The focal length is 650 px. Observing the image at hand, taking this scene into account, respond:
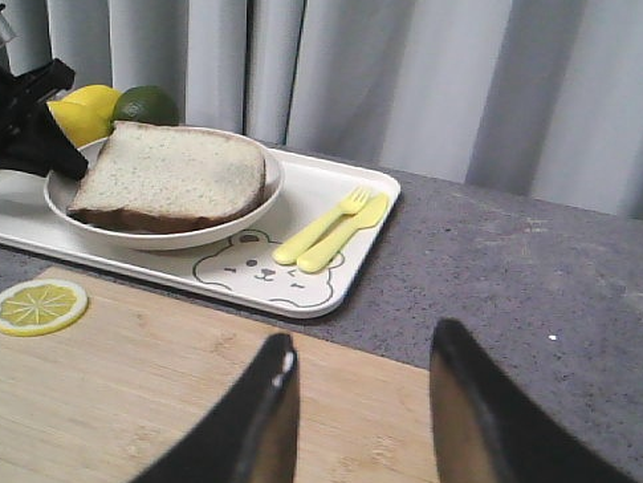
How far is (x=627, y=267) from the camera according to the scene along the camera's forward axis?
0.592 meters

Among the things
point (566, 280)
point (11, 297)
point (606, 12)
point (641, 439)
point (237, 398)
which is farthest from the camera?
point (606, 12)

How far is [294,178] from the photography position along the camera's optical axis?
68.7 centimetres

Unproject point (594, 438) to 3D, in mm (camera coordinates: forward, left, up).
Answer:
(409, -170, -122)

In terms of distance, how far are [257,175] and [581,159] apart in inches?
14.92

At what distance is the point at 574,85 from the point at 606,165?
0.094 metres

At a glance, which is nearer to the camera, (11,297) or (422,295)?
(11,297)

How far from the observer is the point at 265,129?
0.775 meters

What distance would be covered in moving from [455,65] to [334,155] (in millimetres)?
186

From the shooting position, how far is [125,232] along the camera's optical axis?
53.1cm

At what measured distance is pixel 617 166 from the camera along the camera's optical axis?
691mm

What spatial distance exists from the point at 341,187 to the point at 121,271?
0.253 m

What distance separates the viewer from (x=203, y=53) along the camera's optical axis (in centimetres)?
75.4

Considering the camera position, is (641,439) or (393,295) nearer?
(641,439)

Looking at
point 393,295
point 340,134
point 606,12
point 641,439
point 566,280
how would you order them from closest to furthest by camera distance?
point 641,439, point 393,295, point 566,280, point 606,12, point 340,134

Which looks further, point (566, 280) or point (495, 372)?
point (566, 280)

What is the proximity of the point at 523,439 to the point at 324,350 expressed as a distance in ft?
1.188

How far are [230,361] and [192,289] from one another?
9.4 centimetres

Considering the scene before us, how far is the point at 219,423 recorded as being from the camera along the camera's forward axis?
0.279 feet

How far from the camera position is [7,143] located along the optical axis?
53.5 cm

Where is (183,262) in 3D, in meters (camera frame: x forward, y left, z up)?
(0.536, 0.111, -0.016)

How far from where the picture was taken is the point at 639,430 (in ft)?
1.368

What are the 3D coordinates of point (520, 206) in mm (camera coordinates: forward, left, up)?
(683, -211, 37)
